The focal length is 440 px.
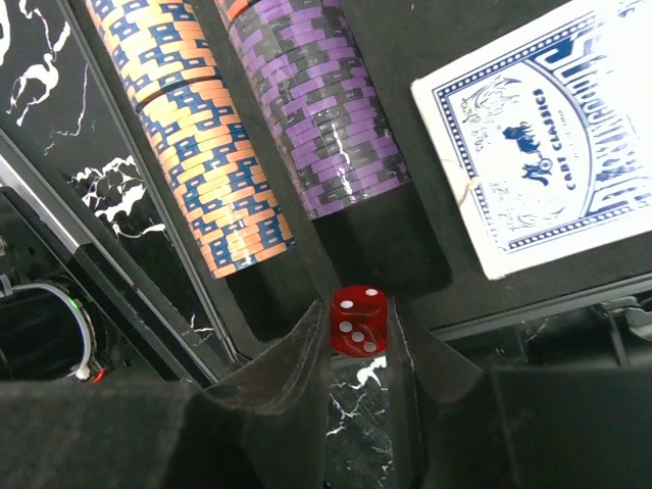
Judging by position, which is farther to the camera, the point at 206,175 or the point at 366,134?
the point at 206,175

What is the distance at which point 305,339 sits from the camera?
0.102 meters

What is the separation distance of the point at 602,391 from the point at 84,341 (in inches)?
12.67

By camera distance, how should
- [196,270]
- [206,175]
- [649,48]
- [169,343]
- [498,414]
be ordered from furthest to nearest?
[169,343] > [196,270] > [206,175] > [649,48] > [498,414]

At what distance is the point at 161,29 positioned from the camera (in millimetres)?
158

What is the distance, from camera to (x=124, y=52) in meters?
0.161

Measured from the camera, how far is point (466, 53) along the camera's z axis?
0.126 m

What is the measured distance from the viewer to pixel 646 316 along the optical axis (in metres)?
0.127

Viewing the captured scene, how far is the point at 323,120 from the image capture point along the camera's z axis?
13.5cm

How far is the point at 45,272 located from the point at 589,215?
13.07 inches

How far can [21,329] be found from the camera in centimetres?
26.9

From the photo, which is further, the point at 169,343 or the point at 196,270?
the point at 169,343

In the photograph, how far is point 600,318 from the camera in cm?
15.6

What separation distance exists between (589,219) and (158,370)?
27.5 cm

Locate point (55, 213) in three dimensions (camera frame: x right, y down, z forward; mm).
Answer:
(-176, -20, 305)

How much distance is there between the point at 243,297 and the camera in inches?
7.68

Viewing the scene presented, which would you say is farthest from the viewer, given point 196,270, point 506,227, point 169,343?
point 169,343

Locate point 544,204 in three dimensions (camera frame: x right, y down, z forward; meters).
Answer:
(0.064, -0.012, 0.124)

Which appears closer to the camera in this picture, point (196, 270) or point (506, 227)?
point (506, 227)

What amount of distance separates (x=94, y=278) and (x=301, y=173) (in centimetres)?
22.3

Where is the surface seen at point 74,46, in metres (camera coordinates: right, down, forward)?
(-0.140, -0.111, 0.261)

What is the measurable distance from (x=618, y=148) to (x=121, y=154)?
0.824 ft

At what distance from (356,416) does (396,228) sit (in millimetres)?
129
